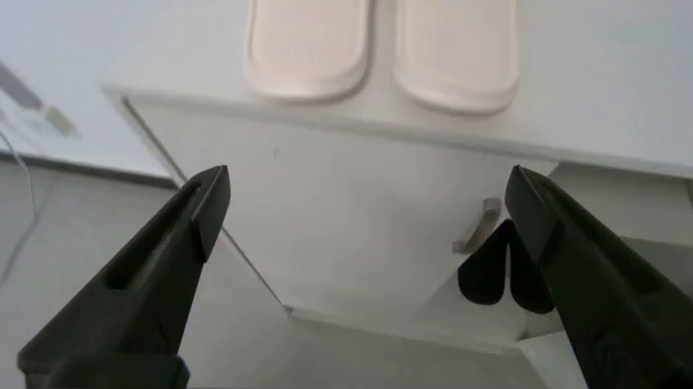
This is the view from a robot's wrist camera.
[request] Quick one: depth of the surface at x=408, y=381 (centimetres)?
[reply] 79.9
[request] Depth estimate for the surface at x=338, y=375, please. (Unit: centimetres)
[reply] 80.7
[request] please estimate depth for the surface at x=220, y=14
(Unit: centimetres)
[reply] 27.7
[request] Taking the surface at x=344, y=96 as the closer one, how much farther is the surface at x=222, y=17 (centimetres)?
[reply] 3.6
